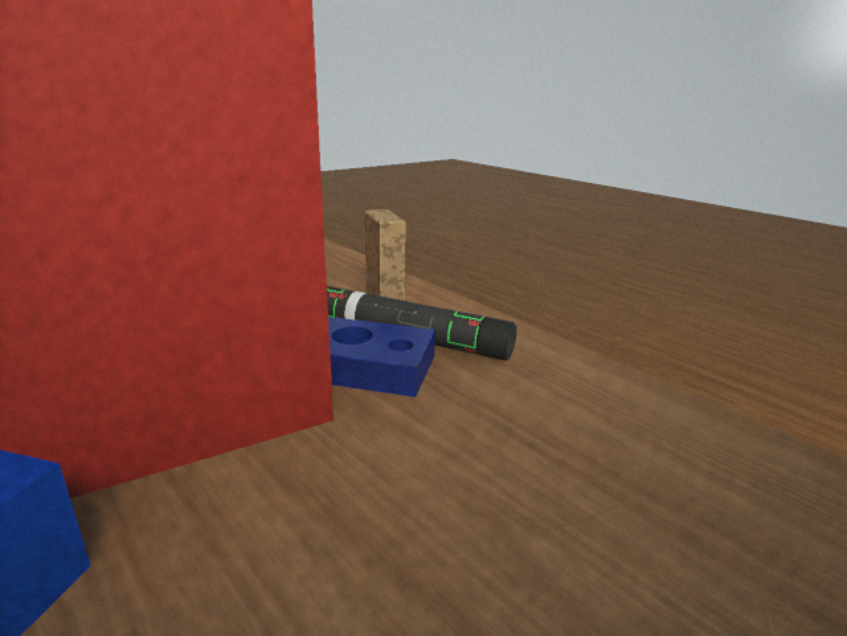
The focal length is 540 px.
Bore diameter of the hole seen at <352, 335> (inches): 0.7 inches
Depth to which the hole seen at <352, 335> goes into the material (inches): 0.2 inches
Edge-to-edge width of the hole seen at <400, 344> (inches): 0.4 inches
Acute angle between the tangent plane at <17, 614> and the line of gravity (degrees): 0 degrees
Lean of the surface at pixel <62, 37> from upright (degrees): 0 degrees
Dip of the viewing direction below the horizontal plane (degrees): 24 degrees
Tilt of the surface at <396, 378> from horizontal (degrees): 90 degrees
